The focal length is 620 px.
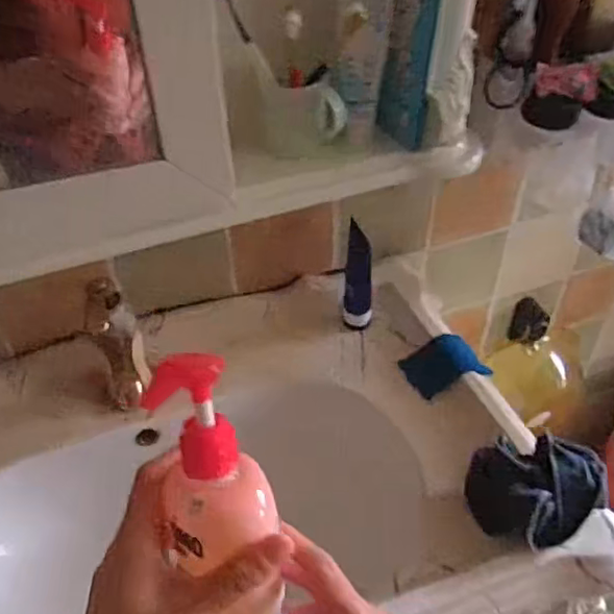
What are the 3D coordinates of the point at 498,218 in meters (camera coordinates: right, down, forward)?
(0.289, -0.133, 0.957)

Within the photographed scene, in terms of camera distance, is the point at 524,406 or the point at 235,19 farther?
the point at 524,406

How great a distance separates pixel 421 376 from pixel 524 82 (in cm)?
35.9

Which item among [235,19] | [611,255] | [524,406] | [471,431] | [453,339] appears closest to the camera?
[235,19]

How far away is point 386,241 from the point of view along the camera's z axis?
89.8 cm

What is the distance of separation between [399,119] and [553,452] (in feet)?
1.20

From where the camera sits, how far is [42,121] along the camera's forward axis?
1.02 m

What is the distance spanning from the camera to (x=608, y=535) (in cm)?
60.9

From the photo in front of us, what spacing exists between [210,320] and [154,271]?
4.08 inches

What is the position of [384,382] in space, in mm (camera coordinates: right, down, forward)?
(99, 97, 805)

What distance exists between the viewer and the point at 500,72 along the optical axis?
714mm

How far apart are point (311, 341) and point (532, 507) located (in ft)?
1.16

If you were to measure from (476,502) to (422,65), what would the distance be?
0.44 metres

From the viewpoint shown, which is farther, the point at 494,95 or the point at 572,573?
the point at 494,95

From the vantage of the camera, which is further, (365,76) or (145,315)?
(145,315)

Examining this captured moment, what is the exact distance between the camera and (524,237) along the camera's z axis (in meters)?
0.98

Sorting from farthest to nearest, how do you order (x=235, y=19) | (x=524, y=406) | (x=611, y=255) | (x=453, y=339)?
(x=524, y=406) → (x=611, y=255) → (x=453, y=339) → (x=235, y=19)

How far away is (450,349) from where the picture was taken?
79.1cm

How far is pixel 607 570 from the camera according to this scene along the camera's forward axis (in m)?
0.60

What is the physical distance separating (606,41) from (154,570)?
71.1cm

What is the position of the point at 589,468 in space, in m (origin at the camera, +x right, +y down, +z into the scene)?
(0.274, 0.158, 0.612)

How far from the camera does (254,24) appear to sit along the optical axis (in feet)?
1.93

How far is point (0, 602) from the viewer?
2.229ft
